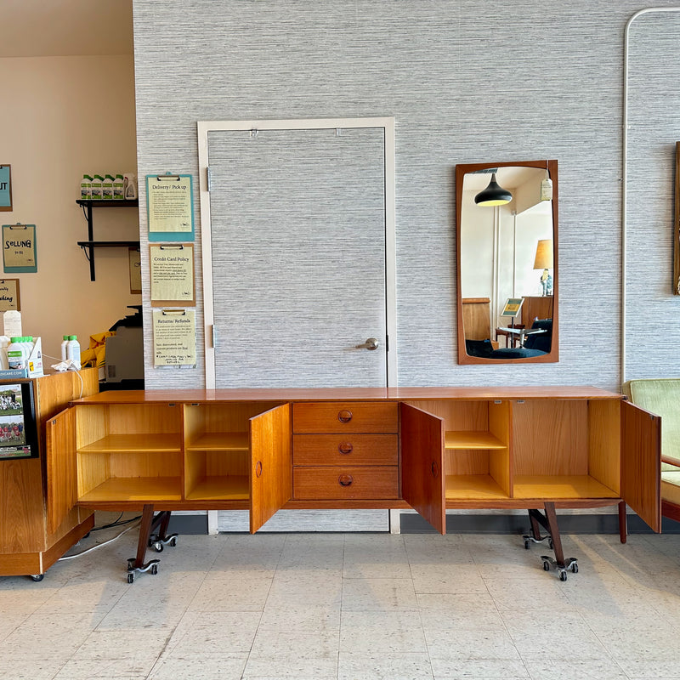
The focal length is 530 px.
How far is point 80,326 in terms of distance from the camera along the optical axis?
13.4 feet

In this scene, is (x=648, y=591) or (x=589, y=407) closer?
(x=648, y=591)

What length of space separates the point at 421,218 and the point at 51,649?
2644 mm

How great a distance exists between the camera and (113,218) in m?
4.00

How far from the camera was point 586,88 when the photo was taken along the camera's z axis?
9.71 ft

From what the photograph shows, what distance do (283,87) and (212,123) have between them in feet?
1.47

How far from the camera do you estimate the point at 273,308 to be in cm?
304

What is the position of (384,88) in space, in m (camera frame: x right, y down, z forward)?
(0.25, -1.42, 2.99)

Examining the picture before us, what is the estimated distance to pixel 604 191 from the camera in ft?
9.80

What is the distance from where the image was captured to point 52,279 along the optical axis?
405 cm

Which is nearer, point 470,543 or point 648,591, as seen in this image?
point 648,591

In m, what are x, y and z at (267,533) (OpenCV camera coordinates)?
(-0.42, 1.13, 3.10)

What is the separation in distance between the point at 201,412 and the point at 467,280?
1673 mm

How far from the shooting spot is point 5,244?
4.03m

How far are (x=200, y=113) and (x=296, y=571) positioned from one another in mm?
2530

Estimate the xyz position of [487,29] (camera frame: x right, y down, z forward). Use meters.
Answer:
(0.82, -1.73, 2.96)

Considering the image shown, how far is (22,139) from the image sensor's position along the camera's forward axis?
3988 millimetres

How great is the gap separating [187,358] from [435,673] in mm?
2015

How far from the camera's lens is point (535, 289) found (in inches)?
117

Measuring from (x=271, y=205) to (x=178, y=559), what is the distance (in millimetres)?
1994
